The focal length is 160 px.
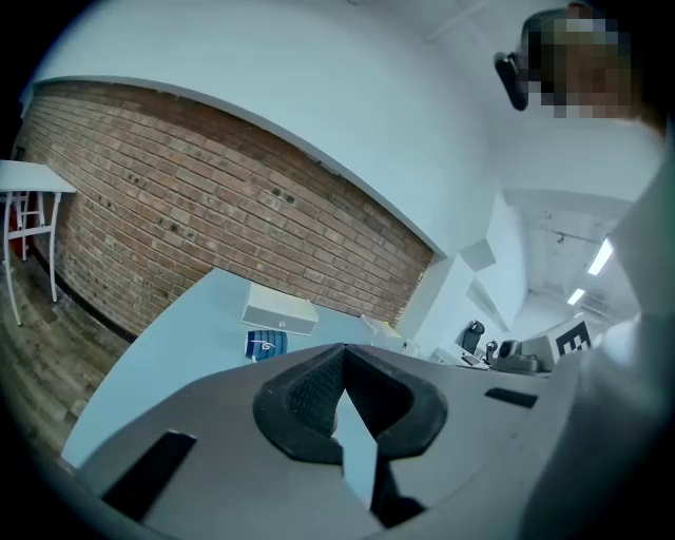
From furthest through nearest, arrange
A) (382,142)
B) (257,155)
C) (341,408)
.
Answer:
(382,142)
(257,155)
(341,408)

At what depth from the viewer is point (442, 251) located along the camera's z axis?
96.5cm

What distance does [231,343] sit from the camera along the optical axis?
327mm

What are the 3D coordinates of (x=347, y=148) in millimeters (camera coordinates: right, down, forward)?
(33, -520, 585)

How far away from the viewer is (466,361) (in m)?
1.11

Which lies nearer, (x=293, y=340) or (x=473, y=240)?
(x=293, y=340)

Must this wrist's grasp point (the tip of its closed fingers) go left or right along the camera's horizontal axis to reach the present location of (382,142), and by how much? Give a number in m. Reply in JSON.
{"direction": "right", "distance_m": 0.195}

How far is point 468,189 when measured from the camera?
36.45 inches

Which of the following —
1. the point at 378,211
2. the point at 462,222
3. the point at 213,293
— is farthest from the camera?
the point at 462,222

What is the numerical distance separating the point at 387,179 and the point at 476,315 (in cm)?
236.1

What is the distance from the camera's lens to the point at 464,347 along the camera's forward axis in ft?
5.64

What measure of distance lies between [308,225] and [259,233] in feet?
0.76

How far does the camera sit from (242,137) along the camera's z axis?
0.52 meters

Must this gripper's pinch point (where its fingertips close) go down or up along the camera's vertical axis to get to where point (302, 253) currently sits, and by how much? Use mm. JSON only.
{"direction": "up", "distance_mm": 130}

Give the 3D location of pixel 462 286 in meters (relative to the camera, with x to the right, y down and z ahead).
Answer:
(0.976, 0.137, 1.080)

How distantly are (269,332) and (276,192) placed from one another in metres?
0.60

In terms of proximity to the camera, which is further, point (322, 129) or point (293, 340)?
point (322, 129)

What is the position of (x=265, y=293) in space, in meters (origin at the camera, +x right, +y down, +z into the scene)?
(-0.253, 0.083, 0.508)

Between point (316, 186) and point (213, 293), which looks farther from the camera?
point (316, 186)

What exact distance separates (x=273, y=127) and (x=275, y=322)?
0.74 m

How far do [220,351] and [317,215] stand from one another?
66.5 cm

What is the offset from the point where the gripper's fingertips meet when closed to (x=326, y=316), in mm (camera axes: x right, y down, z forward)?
(-74, 185, 661)

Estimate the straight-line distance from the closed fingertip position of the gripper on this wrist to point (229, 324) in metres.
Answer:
0.43

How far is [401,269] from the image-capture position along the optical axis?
1.03m

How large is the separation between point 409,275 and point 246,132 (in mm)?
1264

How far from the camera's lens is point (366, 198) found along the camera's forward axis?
2.674 ft

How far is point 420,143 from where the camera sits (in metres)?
0.70
